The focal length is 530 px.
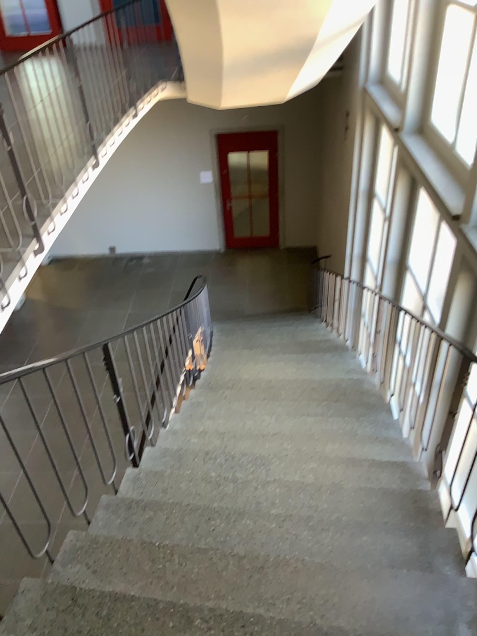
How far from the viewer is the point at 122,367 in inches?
107

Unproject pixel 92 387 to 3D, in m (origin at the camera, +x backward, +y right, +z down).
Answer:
(-2.35, -0.65, 0.34)

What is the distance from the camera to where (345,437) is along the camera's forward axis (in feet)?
11.0

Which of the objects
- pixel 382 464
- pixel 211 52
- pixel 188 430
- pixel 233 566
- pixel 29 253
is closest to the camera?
pixel 233 566

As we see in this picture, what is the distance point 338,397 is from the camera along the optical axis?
4.12 m

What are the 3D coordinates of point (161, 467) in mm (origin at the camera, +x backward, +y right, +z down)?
(-2961, -427, 877)

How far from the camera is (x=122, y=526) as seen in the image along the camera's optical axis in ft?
7.57

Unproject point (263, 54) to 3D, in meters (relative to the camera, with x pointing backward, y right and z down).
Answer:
(-4.28, 0.21, -2.09)

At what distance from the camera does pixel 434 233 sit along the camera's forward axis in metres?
4.03

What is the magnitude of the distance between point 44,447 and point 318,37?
380cm

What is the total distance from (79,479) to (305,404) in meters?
2.06

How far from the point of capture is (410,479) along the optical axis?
9.14 ft

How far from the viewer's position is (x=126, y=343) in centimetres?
283

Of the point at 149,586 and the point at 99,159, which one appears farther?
the point at 99,159

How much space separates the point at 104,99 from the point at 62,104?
982 millimetres

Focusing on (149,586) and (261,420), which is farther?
(261,420)

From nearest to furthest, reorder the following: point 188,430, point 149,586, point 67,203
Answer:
point 149,586 → point 188,430 → point 67,203

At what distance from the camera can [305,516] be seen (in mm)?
2398

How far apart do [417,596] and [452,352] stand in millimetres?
1164

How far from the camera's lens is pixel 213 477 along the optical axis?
2.82 m

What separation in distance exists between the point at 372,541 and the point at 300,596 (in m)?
0.48

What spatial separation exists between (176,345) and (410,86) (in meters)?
2.74

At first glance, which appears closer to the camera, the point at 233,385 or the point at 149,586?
the point at 149,586
